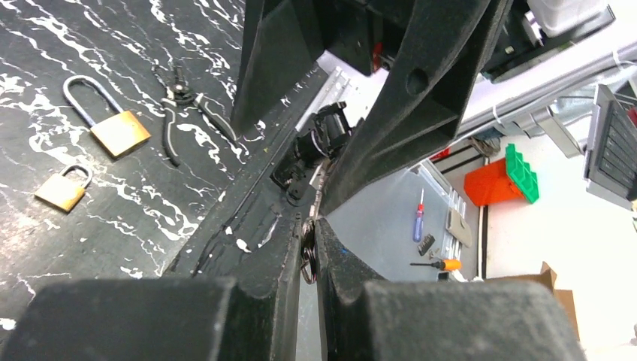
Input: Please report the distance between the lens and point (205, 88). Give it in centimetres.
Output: approximately 54.5 cm
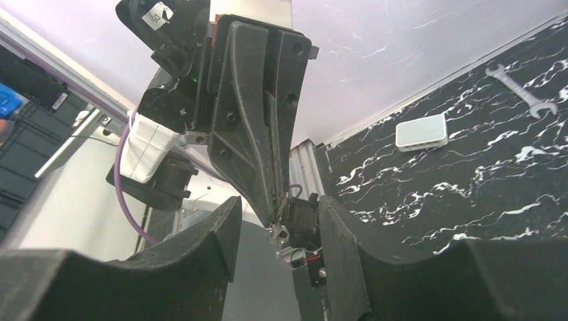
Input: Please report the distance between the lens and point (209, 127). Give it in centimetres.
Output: approximately 21.8 cm
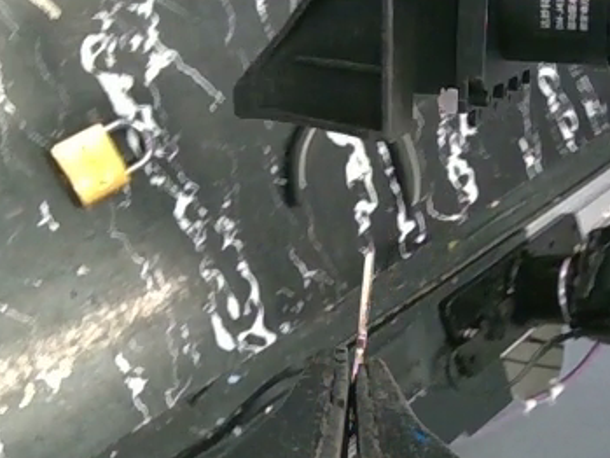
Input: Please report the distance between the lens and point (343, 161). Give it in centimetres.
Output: approximately 55.0 cm
